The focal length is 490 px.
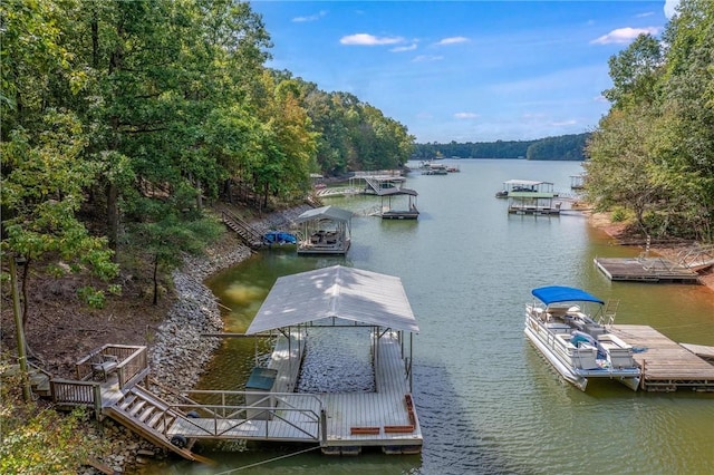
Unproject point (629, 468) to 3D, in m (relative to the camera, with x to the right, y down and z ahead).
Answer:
(6.06, 5.15, 10.87)

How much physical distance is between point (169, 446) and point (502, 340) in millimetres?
12198

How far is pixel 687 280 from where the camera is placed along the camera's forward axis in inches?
982

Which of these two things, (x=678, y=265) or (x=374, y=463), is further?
(x=678, y=265)

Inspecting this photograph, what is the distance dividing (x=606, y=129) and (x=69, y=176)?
47136mm

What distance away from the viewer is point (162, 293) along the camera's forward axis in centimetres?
1806

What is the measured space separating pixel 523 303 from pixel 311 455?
573 inches

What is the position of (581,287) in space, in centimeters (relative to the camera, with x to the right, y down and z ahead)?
(1137, 251, 2473)

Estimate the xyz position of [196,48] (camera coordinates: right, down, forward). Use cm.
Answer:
(-666, -786, 2033)

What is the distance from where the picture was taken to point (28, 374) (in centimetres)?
1013

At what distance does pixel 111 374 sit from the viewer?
1148 cm

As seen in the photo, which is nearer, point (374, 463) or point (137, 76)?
point (374, 463)

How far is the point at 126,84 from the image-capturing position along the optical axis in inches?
633

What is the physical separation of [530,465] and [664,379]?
19.4 feet

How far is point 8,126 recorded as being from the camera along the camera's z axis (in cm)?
1330

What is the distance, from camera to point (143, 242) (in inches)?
667

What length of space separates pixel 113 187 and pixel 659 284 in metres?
25.5

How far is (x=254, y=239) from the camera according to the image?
32844 mm

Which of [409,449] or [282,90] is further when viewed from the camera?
[282,90]

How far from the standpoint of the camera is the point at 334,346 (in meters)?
17.0

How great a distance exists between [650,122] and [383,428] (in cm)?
3408

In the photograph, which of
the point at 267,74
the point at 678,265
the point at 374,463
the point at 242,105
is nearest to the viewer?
the point at 374,463

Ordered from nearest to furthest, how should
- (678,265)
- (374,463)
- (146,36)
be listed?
(374,463) < (146,36) < (678,265)
